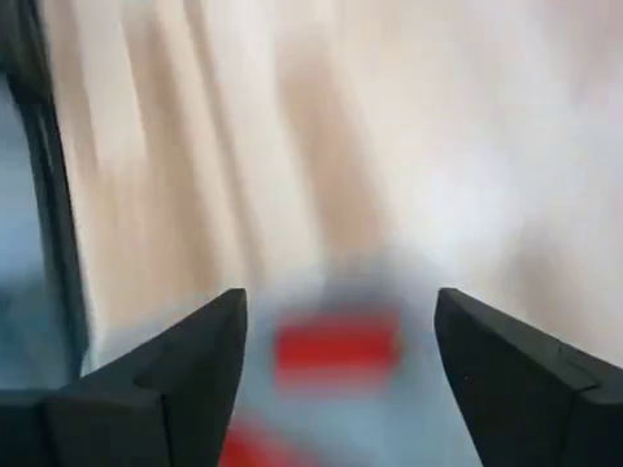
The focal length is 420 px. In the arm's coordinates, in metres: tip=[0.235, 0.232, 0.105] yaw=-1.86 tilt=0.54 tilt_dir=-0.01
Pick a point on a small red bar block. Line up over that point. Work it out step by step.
Small red bar block: at (336, 350)
Where the gripper would land: (358, 305)
Error right in the image ≈ -0.012 m
Error up in the image ≈ -0.023 m
Image right, in the arm's axes = (cos(yaw), sin(yaw)) = (cos(-1.86), sin(-1.86)) = (-0.285, -0.958)
Image up, in the arm's axes = (-sin(yaw), cos(yaw)) = (0.958, -0.285)
Move = error right × image right + error up × image up = -0.012 × (-0.285, -0.958) + (-0.023) × (0.958, -0.285) = (-0.019, 0.018) m
Target = tip + move = (0.235, 0.232) + (-0.019, 0.018) = (0.216, 0.250) m
Length of the move = √((-0.019)² + 0.018²) = 0.026 m
Lined up to begin with (within 0.02 m)? 0.026 ≥ 0.02, so no
